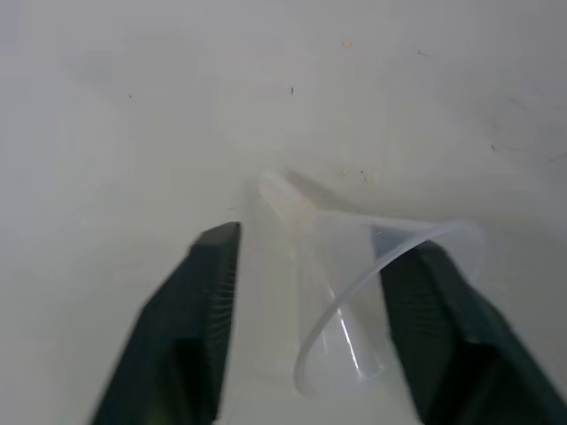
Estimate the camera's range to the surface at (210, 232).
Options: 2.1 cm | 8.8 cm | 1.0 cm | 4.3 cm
8.8 cm
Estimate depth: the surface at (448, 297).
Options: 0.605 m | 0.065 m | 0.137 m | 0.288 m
0.065 m
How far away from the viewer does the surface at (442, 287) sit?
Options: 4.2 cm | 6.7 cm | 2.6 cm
6.7 cm
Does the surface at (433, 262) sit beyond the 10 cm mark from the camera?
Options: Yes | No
No
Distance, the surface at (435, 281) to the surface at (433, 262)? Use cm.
0.5 cm
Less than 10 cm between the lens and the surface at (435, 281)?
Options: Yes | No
Yes
